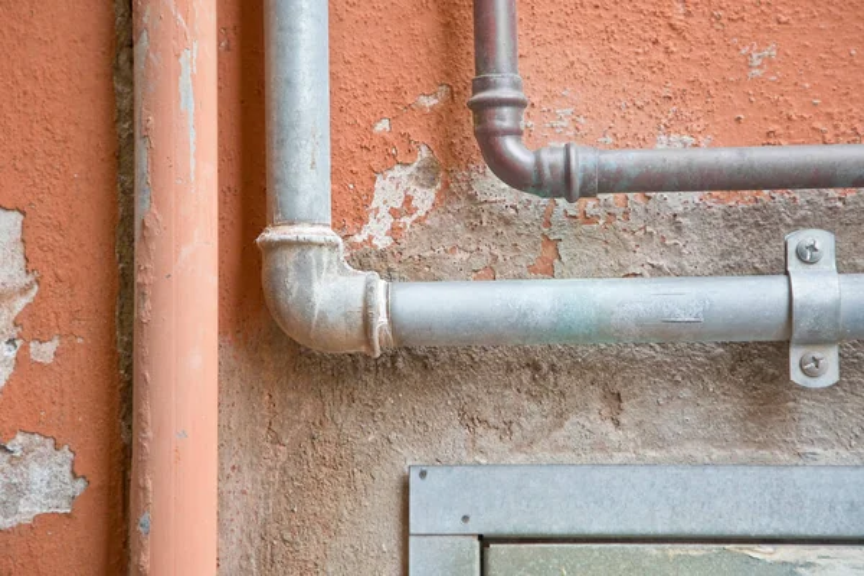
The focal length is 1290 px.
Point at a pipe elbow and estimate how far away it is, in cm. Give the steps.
Position in the image: (323, 291)
Opposite edges: (264, 232), (380, 350)
Span in pixels = √((380 − 264)² + (350 − 232)²) = 165 px
Physical span ≈ 8.5 cm
Depth = focal length × physical span / span in pixels = 1290 × 8.5 / 165 = 66.5 cm
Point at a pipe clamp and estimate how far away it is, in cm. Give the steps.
Position in the image: (814, 308)
Opposite edges: (811, 231), (817, 386)
Span in pixels = √((817 − 811)² + (386 − 231)²) = 155 px
Physical span ≈ 7.9 cm
Depth = focal length × physical span / span in pixels = 1290 × 7.9 / 155 = 65.7 cm
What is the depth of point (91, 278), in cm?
69.3
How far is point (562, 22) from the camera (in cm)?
69.4
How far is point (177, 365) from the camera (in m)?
0.653
